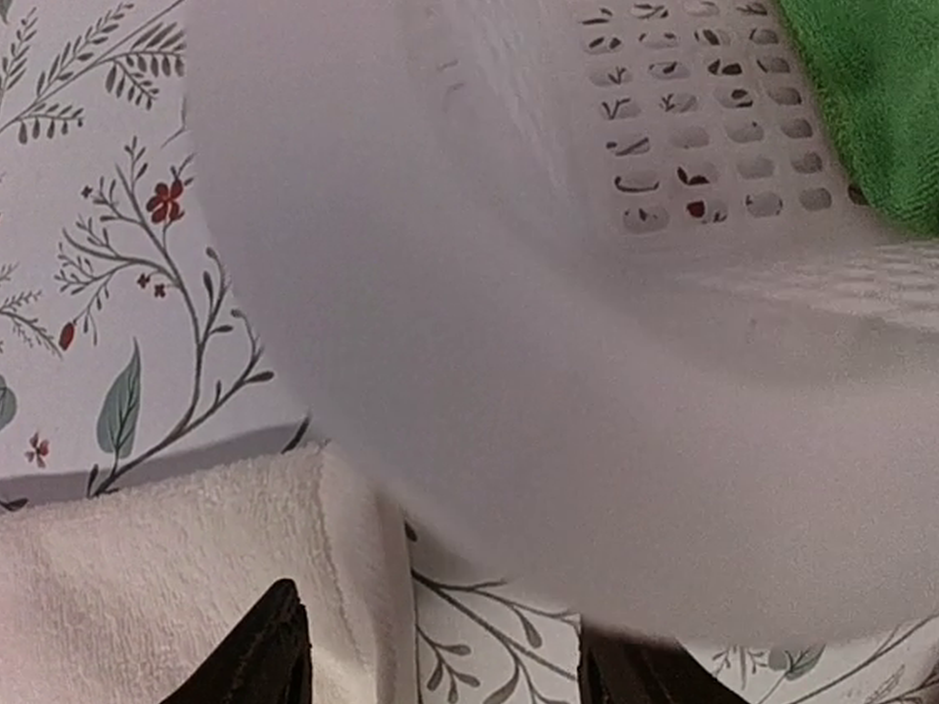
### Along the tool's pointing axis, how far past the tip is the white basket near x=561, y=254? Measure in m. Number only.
0.062

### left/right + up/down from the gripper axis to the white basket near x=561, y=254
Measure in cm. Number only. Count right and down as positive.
[+2.8, -4.4]

